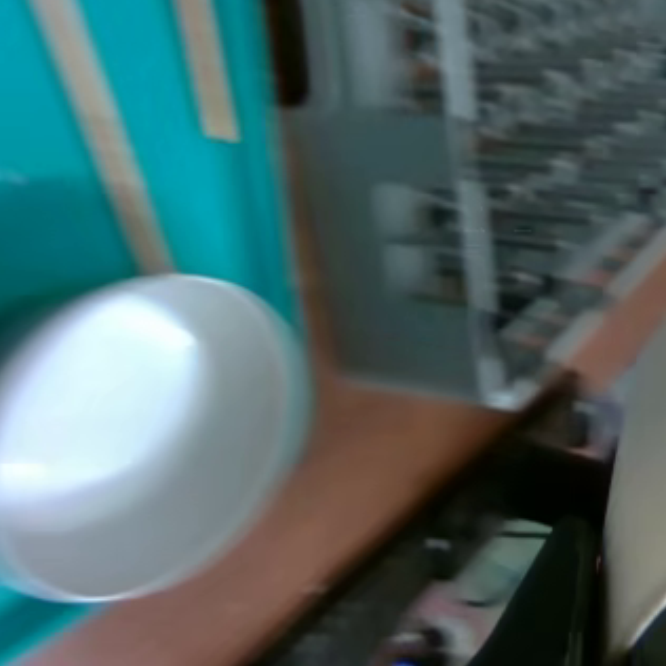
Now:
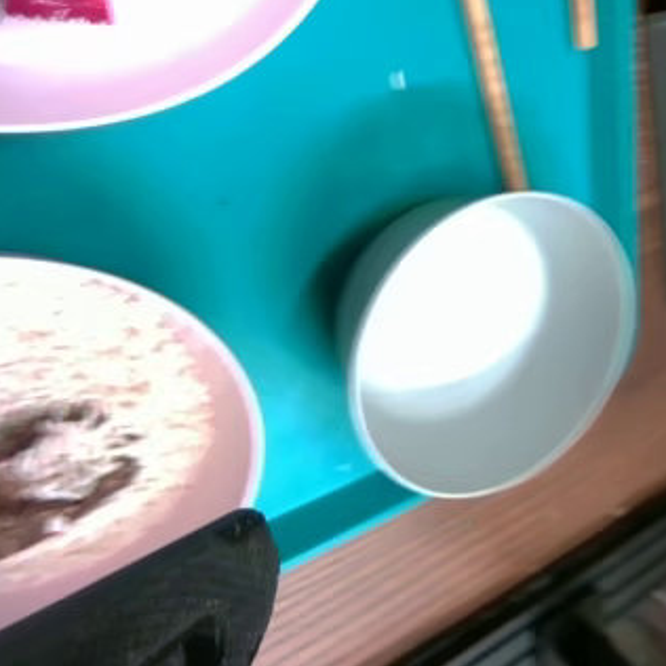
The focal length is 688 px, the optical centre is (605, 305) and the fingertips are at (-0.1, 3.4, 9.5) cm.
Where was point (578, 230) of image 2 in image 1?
[229, 309]
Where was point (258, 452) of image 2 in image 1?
out of view
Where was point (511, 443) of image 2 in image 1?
[178, 533]
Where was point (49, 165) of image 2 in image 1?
out of view
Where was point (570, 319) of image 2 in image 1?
[231, 397]
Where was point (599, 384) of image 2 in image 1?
[267, 458]
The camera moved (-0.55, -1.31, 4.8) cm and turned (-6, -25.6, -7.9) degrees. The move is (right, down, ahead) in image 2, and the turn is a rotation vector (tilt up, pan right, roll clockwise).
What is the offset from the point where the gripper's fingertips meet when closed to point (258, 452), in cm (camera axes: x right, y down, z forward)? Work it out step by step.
In image 1: out of view, so can't triangulate
Estimated depth ≈ 20.3 cm
Right of the camera ≈ -10.4 cm
Down from the camera ≈ 4.4 cm
Offset = (right, down, depth) - fingertips = (-10.4, 4.4, 20.3) - (-0.1, 3.4, 9.5) = (-10.3, 1.0, 10.8) cm
Between the fingers? no
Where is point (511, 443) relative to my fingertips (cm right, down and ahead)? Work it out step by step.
In image 1: (178, 533)
Lens distortion: small
With the camera's turn undone = (178, 533) rotated by (6, 25.6, 7.9) degrees = (517, 396)
Parallax in y = 396 - 443 = -47 px
Pixels from centre = 396 - 305 = 91 px
Depth = (focal length × move down - pixels from centre × move ahead) / parallax = (688 × (-1.31) - 91 × 4.8) / (-47) = (-901.28 - 436.8) / (-47) = -1338.08 / (-47) = 28.5 cm
Right of the camera = (x - centre x) × depth / focal length = (511 - 605) × 28.5 / 688 = -3.9 cm
Down from the camera = (y - centre y) × depth / focal length = (443 - 305) × 28.5 / 688 = 5.7 cm
Offset = (right, down, depth) - fingertips = (-3.9, 5.7, 28.5) - (-0.1, 3.4, 9.5) = (-3.8, 2.3, 19.0) cm
Between the fingers? no
